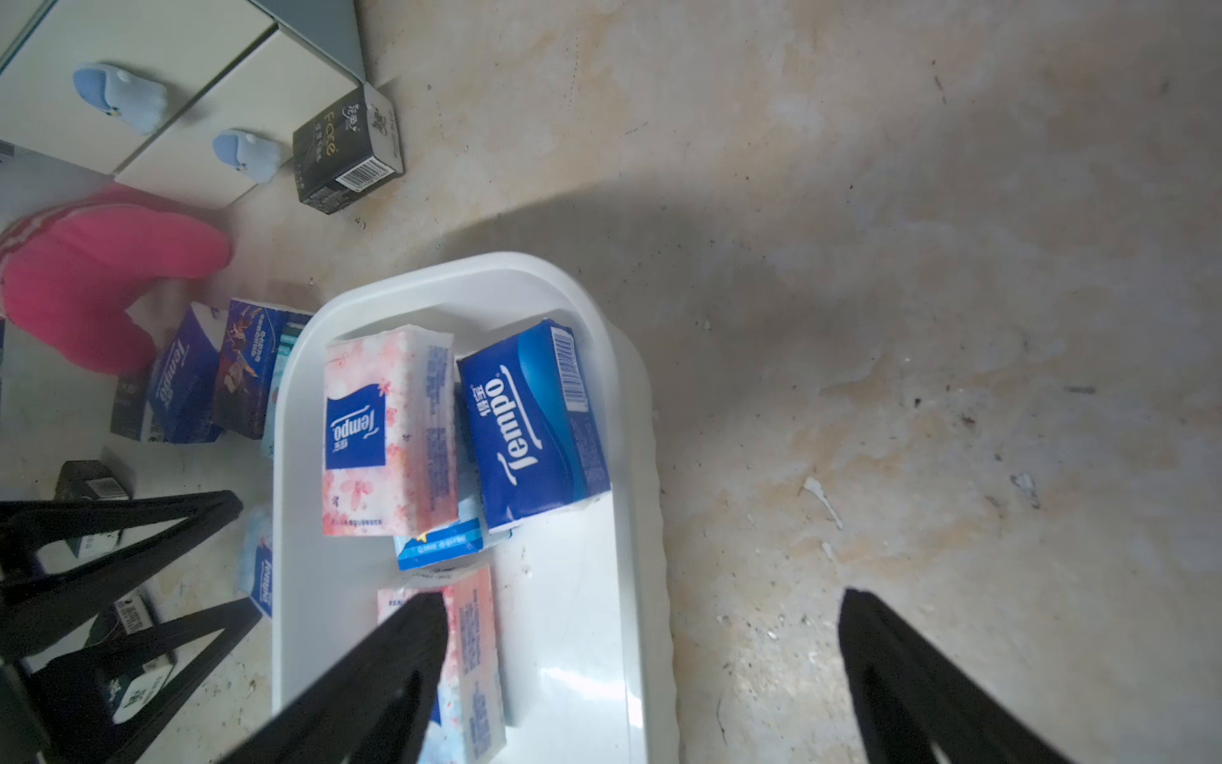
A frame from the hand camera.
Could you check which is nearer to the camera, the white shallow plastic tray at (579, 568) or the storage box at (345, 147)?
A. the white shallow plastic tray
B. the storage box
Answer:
A.
